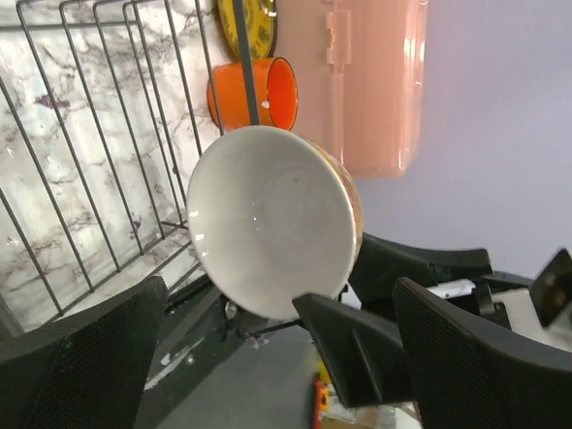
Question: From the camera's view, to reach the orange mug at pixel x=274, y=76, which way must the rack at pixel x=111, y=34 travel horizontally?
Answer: right

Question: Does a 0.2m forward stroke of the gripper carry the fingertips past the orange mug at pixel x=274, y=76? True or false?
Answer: false

